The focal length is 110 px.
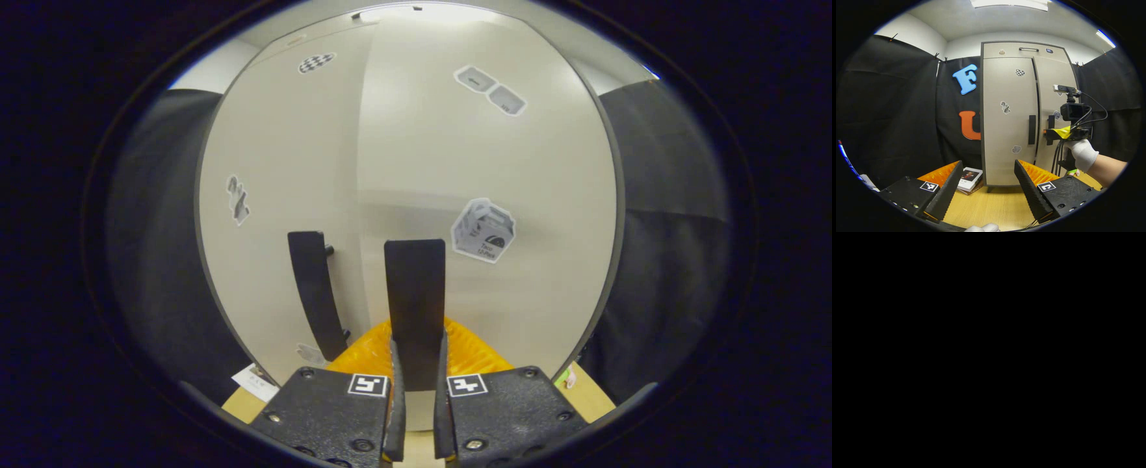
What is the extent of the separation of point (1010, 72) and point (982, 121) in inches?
10.77

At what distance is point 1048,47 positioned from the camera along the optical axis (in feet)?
1.21

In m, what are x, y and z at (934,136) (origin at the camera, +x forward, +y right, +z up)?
(0.720, -0.455, -0.189)

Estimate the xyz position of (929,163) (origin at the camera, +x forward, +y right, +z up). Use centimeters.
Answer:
(69.8, -55.4, -47.6)

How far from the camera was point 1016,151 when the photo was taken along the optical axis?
41.1cm

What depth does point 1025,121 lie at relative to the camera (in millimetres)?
403

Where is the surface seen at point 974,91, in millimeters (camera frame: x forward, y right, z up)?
(724, -120, 209)

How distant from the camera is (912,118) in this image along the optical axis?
63.2 centimetres

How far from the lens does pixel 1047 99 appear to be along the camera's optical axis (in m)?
0.38

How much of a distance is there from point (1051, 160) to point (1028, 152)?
0.13 metres

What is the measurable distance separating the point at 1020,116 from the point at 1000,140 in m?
0.14

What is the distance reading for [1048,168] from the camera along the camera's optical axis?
0.38m

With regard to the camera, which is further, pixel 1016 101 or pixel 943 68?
pixel 943 68

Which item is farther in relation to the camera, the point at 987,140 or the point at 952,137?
the point at 952,137

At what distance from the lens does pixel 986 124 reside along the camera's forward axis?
422 millimetres

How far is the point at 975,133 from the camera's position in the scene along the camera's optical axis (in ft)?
2.37

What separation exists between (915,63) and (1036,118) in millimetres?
1023

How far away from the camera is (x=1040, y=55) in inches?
14.92

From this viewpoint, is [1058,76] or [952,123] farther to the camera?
[952,123]

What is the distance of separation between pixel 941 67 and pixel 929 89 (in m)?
0.26

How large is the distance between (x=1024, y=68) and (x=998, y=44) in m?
0.21
